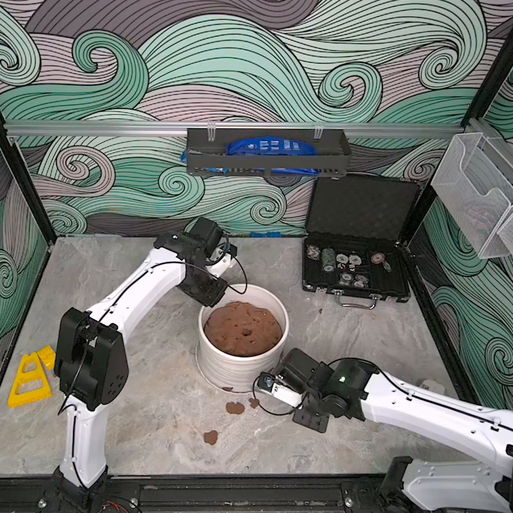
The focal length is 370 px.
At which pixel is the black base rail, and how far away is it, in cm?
(289, 497), 76.5 cm
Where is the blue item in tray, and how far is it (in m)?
(253, 146), 0.944 m
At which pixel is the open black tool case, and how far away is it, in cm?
(353, 252), 118.5 cm
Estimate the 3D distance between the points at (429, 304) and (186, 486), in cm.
86.1
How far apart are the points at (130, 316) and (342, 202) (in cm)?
81.2
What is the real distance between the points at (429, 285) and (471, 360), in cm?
26.3
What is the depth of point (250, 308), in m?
0.920
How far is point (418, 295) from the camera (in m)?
1.111
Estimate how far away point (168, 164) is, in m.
1.071
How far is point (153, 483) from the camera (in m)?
0.781
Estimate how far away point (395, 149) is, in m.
1.033
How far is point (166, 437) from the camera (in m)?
0.834
